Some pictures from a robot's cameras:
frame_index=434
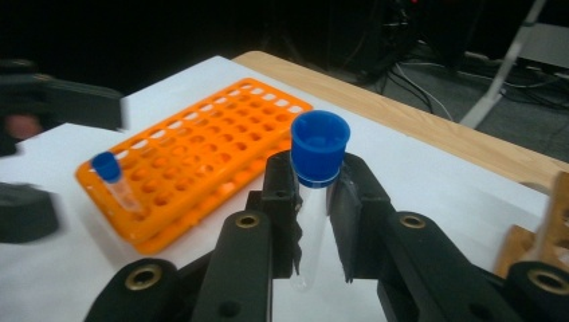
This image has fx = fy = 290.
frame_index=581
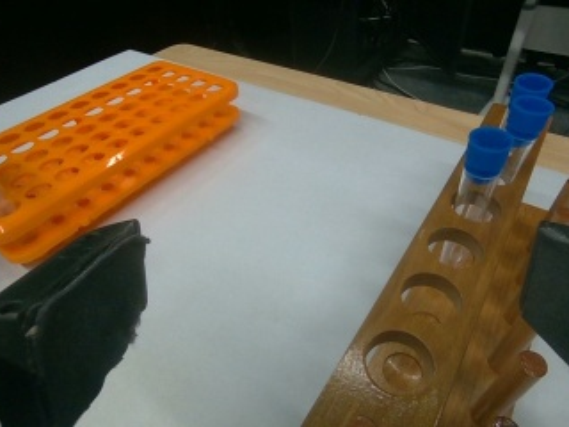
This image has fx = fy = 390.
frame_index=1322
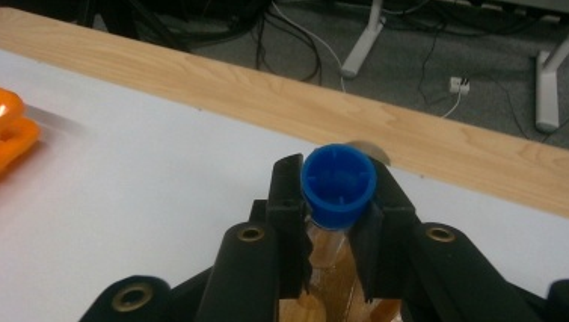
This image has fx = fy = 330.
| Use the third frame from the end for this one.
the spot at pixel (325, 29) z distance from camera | 147.0 cm. |
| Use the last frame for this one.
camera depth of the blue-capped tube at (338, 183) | 8.9 cm. |
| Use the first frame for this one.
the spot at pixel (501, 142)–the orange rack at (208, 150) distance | 38.3 cm. |
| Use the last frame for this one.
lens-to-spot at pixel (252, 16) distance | 158.4 cm. |
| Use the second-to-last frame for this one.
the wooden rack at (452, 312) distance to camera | 14.6 cm. |
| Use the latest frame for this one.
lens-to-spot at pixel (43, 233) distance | 22.6 cm. |
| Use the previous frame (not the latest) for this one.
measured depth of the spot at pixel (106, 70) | 54.3 cm. |
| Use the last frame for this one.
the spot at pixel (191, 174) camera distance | 25.7 cm. |
